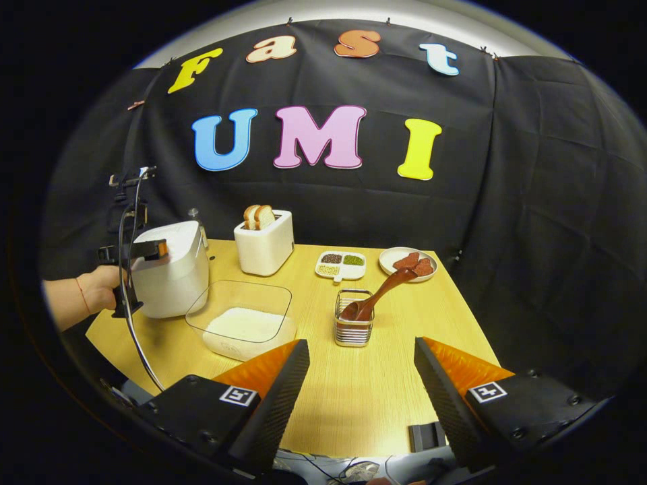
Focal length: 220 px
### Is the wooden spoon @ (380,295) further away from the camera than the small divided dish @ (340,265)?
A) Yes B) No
B

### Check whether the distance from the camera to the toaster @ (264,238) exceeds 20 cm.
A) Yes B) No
A

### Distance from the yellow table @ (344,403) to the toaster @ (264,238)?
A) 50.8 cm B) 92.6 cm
A

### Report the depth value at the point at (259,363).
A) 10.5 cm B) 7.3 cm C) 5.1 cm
A

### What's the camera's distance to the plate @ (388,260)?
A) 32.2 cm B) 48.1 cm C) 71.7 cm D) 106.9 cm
C

